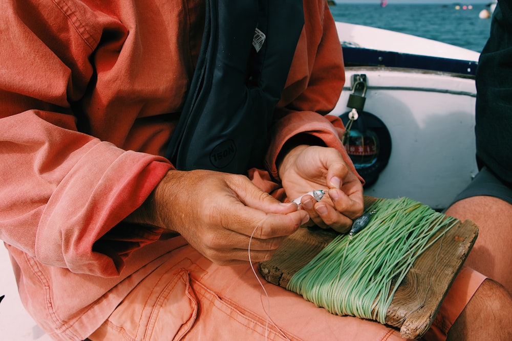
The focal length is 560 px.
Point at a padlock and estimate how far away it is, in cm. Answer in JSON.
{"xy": [357, 98], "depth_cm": 122.7}
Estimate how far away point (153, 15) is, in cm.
75.8
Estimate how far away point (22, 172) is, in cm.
69.2
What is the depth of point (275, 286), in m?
0.769
